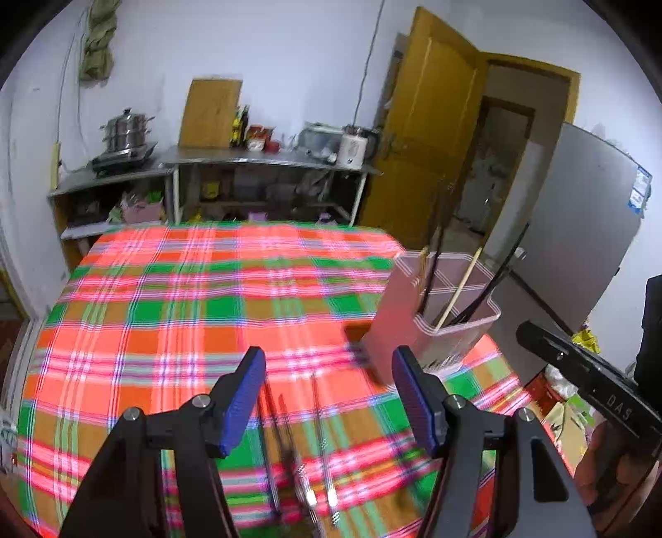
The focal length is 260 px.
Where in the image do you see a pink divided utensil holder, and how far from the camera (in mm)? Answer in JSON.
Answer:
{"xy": [418, 326], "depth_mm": 238}

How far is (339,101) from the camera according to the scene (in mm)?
1376

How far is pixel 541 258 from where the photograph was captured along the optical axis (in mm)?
793

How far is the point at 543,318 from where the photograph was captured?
0.79 meters

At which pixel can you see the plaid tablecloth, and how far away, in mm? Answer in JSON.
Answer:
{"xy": [186, 314], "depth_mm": 305}

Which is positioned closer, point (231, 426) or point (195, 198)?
point (231, 426)

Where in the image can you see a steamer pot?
[125, 130]

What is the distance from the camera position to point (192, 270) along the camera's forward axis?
15.06 inches

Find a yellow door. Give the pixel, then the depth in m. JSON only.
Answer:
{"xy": [426, 137], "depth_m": 1.397}

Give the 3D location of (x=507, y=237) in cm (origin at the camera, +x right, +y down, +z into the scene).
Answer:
(206.2, -53.5, 234.1)

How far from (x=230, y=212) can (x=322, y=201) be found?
61.5 cm

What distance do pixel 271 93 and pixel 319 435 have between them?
1.66 m

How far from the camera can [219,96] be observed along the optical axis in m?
1.05

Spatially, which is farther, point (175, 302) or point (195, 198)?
point (195, 198)

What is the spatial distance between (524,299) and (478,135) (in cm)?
280.9

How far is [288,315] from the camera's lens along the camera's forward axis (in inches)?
13.97

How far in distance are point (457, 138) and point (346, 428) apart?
200.3cm

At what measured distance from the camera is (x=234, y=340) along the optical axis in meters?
0.30

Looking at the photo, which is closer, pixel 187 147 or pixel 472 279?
pixel 472 279

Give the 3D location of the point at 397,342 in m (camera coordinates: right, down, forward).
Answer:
(0.079, 0.064, 0.272)

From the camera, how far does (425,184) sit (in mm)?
1662

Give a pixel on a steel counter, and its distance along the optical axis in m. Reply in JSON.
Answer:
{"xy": [265, 159], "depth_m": 1.105}
